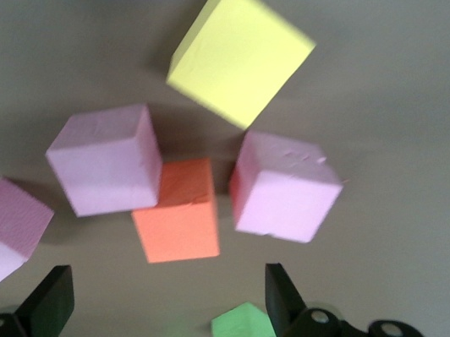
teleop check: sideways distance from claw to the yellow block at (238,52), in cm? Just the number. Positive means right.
3.8

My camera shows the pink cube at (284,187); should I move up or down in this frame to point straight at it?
up

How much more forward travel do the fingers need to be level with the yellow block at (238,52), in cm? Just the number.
3.2

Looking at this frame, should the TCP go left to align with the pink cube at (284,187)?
no

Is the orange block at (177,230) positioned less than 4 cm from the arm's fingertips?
no

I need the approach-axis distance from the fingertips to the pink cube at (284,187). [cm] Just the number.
7.0

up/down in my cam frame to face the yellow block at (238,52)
up

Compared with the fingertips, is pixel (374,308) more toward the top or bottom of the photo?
bottom

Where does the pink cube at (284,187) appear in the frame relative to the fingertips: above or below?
above

